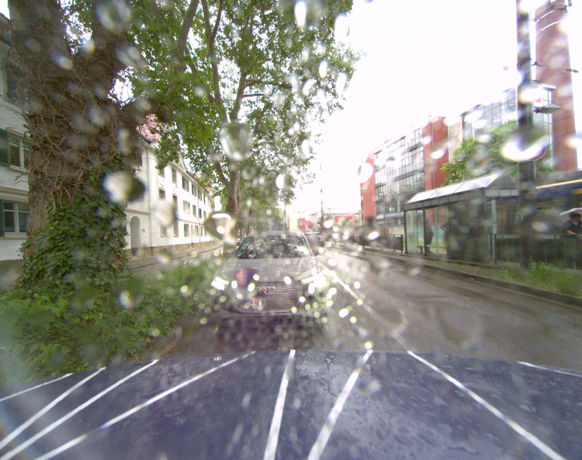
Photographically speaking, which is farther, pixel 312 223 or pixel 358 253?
pixel 312 223

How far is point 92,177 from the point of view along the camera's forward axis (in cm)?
307

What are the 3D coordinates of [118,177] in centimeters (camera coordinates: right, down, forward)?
(-265, -80, 354)

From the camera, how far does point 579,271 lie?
5.37 meters

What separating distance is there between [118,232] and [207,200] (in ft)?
139

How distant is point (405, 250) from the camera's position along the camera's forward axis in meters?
11.6

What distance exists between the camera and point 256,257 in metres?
5.61

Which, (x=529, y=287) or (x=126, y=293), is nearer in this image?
(x=126, y=293)

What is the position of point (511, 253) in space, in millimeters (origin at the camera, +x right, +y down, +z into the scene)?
(6616, 705, 6760)

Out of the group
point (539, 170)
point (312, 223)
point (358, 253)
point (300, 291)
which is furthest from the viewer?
point (312, 223)

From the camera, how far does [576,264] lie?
543 centimetres

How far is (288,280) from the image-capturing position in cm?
334

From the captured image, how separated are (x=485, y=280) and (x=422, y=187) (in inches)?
1418

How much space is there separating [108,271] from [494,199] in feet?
34.5

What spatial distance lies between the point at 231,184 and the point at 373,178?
4184 centimetres

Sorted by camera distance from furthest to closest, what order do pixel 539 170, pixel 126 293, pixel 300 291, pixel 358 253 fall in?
pixel 539 170, pixel 358 253, pixel 126 293, pixel 300 291

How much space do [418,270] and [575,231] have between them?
4.35 meters

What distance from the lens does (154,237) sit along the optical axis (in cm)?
2058

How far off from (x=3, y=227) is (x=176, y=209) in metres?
16.6

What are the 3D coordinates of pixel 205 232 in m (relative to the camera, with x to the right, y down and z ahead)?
(-15.16, 0.46, 40.54)

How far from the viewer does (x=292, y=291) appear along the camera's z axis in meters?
3.11

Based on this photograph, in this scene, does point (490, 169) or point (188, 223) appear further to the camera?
point (188, 223)

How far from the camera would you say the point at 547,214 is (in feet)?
26.2
